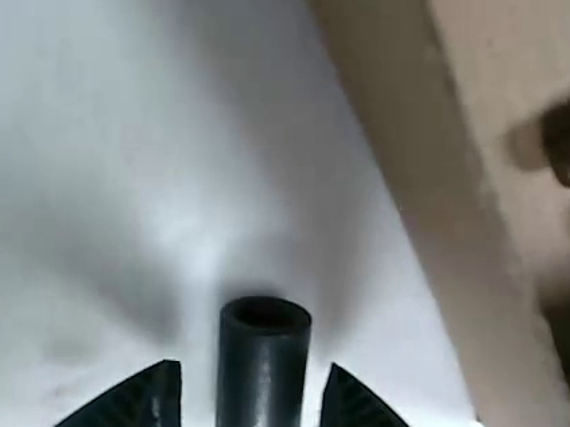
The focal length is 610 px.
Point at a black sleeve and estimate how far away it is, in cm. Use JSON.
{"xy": [263, 379], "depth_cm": 10.9}
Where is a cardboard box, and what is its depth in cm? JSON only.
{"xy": [422, 202], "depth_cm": 9.4}
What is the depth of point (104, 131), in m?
0.11
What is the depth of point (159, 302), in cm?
12.1
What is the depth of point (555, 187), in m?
0.11
